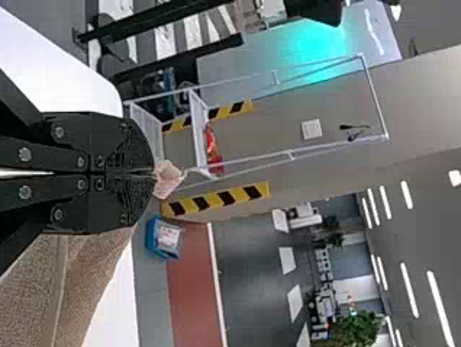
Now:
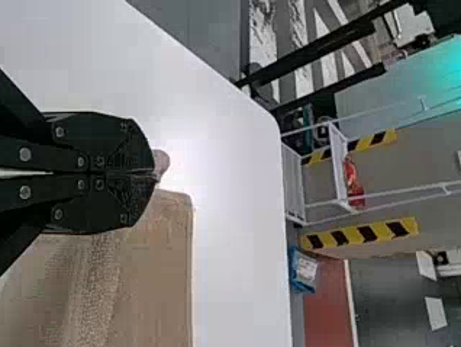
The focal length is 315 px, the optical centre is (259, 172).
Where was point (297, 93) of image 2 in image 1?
[158, 54]
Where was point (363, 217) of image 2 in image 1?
[222, 183]
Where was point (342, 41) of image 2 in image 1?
[207, 3]
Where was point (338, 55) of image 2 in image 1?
[202, 18]
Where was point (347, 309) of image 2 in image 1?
[210, 269]
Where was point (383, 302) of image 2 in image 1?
[243, 257]
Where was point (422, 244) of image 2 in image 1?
[273, 204]
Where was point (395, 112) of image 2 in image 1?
[252, 83]
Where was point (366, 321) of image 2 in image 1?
[227, 276]
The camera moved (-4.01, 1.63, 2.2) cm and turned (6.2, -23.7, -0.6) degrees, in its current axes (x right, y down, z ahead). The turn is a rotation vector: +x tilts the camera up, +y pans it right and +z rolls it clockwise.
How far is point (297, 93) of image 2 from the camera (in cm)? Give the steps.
Match in image 1: (158, 54)
Lens distortion: small
Corrected for the turn = (158, 54) rotated by (-6.2, 23.7, 0.6) degrees = (294, 96)
Parallax in x = 294 − 297 = -3 px, too small to triangulate
Depth by eye ≈ 299.7 cm
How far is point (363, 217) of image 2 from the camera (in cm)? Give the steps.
Match in image 1: (222, 183)
Lens distortion: small
Corrected for the turn = (222, 183) rotated by (-6.2, 23.7, 0.6) degrees = (355, 219)
Parallax in x = 355 − 363 = -8 px, too small to triangulate
Depth by eye ≈ 204.5 cm
